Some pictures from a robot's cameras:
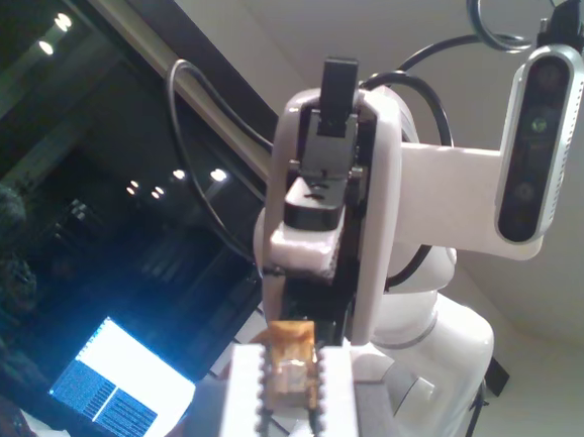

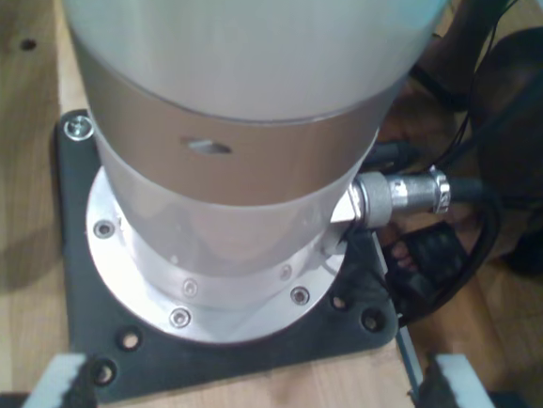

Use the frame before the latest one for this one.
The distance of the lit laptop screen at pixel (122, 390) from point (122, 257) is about 1.07 meters.
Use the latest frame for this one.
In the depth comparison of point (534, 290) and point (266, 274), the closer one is point (266, 274).
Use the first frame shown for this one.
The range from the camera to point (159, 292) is 2.94 meters.
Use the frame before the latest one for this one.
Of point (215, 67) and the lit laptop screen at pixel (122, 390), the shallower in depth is the lit laptop screen at pixel (122, 390).
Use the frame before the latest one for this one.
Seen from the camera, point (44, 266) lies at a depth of 2.74 meters.
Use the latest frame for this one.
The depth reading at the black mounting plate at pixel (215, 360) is 0.25 meters.
